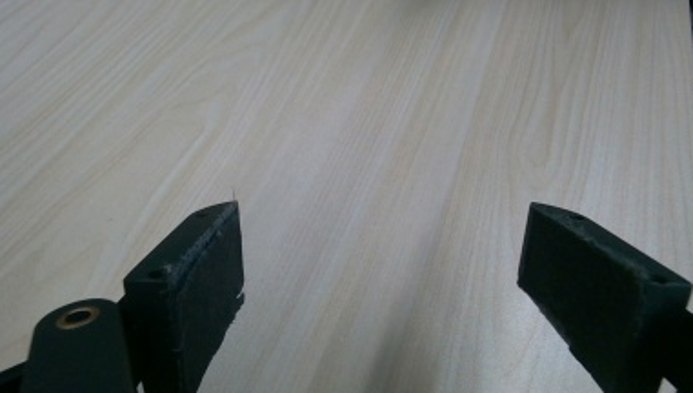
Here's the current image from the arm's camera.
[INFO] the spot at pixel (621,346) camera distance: 2.6 in
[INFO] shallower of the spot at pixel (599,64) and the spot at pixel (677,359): the spot at pixel (677,359)
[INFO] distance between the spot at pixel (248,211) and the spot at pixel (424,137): 3.6 in
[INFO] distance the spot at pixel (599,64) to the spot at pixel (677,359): 8.1 in
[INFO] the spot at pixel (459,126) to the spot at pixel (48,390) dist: 7.3 in
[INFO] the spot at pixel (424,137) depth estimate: 7.7 in
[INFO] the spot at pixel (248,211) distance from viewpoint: 6.9 in
